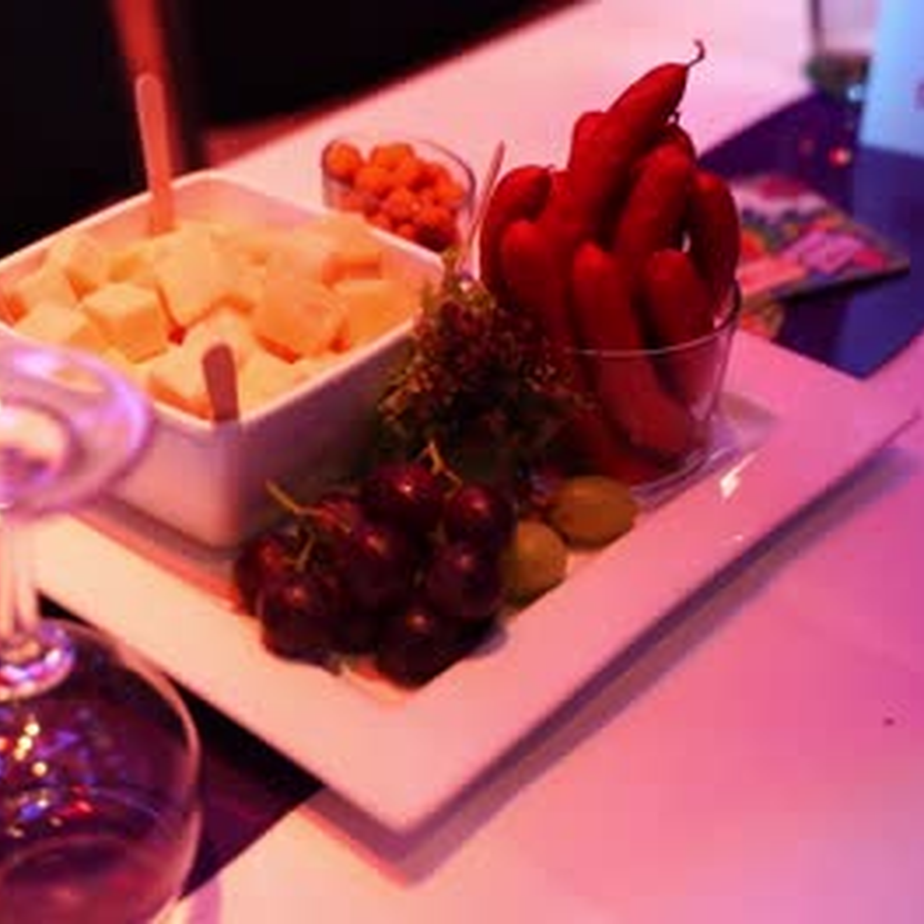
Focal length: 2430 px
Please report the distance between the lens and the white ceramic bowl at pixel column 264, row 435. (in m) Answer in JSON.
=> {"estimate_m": 0.68}
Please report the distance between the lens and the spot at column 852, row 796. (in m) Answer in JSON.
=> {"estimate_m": 0.64}
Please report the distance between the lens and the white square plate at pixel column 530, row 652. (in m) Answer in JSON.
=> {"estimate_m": 0.66}
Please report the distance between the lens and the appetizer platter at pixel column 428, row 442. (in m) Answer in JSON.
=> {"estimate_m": 0.69}
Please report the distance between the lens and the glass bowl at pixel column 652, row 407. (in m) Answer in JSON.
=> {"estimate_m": 0.72}
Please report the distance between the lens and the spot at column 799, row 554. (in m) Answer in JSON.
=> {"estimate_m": 0.73}
